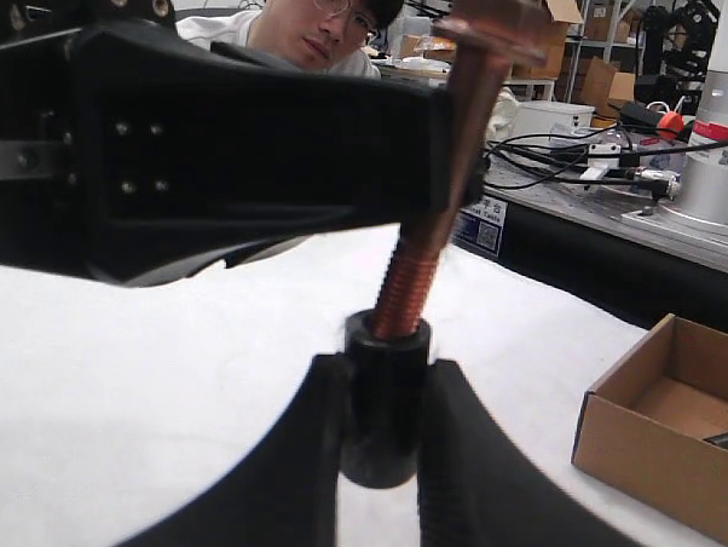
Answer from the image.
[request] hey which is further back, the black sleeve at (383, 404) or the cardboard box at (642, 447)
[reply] the cardboard box
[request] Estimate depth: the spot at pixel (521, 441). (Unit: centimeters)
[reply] 35.1 cm
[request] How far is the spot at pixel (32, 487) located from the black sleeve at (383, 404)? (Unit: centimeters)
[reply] 26.1 cm
